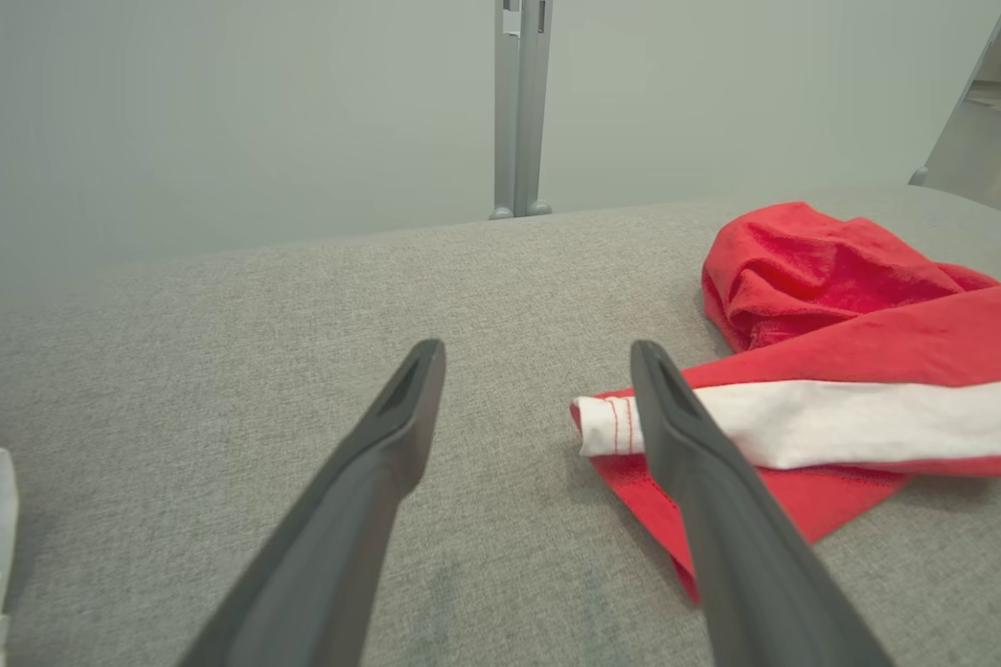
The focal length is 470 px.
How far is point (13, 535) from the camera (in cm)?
13.5
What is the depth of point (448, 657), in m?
0.132
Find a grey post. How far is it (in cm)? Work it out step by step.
Pixel: (527, 109)
Edge pixels: (494, 109), (544, 110)
Apparent size = √((544 − 494)² + (110 − 109)²) = 50 px
Physical size ≈ 7.1 cm
Distance = focal length × physical size / apparent size = 470 × 7.1 / 50 = 66.7 cm
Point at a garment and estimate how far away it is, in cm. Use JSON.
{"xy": [868, 354], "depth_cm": 18.8}
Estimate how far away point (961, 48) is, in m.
0.873
